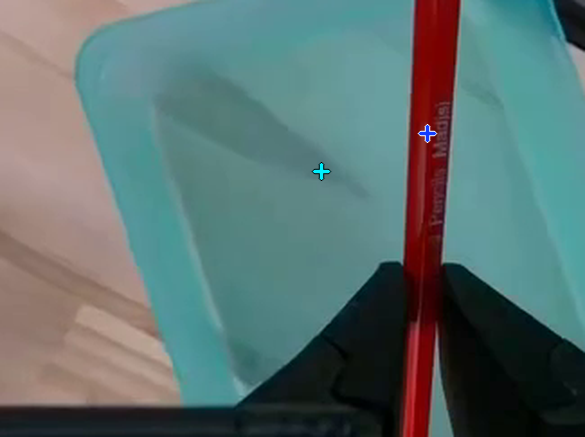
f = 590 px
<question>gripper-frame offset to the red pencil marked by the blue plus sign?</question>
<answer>The move that takes the tool tip to the red pencil marked by the blue plus sign, in its own frame, is 0.002 m left, 0.032 m up and 0.005 m back.</answer>
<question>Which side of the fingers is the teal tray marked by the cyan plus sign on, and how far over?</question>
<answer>For the fingers to line up with the teal tray marked by the cyan plus sign, the hand should shift 0.039 m left.</answer>
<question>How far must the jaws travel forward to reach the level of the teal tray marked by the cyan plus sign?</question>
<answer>The teal tray marked by the cyan plus sign lies ahead of the gripper tips, along the gripper axis, by 0.178 m.</answer>
